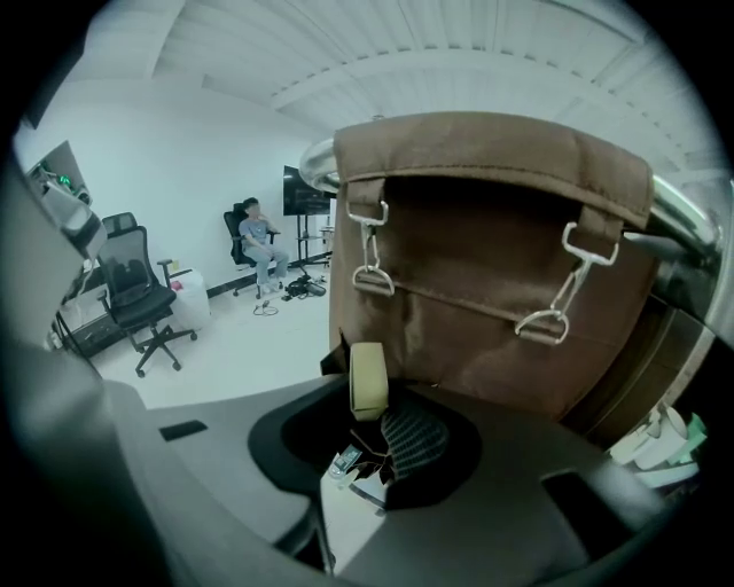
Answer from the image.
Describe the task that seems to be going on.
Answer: The gripper seems to be handling or placing items at a brown fabric bag hung on a metal frame.
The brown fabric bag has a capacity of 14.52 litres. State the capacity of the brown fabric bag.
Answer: The brown fabric bag has a capacity of 14.52 litres.
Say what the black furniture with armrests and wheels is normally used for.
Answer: Sitting on
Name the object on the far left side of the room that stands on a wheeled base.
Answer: It is a black office chair with a mesh back.
How far back from the lens is the big brown fabric bag at pixel (493,299) in m?
Answer: 0.09
